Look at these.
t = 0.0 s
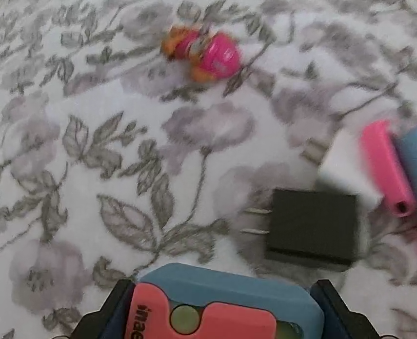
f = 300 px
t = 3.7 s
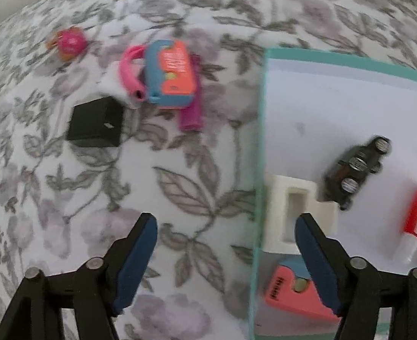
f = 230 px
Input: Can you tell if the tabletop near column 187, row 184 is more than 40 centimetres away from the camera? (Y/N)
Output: N
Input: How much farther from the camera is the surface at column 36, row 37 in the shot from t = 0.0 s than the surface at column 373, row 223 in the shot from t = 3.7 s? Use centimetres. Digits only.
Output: 19.5
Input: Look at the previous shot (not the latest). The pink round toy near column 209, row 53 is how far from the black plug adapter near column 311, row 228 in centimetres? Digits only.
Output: 14.6
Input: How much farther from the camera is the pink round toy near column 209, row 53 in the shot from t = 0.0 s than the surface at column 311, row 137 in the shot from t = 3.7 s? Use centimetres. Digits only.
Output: 3.5
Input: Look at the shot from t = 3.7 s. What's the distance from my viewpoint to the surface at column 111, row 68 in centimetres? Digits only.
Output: 20.7
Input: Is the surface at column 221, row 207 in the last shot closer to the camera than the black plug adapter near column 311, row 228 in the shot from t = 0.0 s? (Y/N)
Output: N
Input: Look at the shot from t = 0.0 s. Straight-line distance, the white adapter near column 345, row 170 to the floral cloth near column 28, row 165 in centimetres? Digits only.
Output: 25.3
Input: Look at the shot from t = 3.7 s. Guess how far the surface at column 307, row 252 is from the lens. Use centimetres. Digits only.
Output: 9.3
